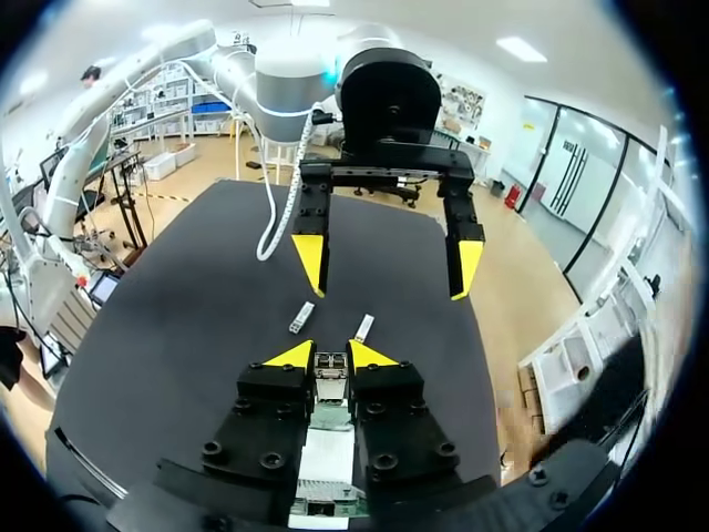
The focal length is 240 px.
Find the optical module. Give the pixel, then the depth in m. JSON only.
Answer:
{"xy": [365, 327], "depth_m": 0.338}

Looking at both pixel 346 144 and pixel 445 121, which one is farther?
pixel 445 121

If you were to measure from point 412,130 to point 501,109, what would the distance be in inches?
194.56

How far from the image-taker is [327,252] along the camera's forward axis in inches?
6.07

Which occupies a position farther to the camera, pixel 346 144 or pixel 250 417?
pixel 346 144

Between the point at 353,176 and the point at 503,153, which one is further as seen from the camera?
the point at 503,153

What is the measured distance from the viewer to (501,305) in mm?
1476

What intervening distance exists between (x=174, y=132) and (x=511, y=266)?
5739 millimetres

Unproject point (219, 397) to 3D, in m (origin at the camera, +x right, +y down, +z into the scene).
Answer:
(-0.146, 0.172, 0.223)

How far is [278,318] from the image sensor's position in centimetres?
33.1

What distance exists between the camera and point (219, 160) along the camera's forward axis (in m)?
2.600

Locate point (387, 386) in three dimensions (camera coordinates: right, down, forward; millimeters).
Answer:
(17, 45, 72)

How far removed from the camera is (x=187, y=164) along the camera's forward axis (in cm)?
244.4

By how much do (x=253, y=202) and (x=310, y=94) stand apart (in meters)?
0.359

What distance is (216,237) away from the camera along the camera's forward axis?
0.435 meters

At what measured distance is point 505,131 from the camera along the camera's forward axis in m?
3.208

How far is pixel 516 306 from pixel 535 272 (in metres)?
0.879

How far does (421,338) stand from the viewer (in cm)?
34.2
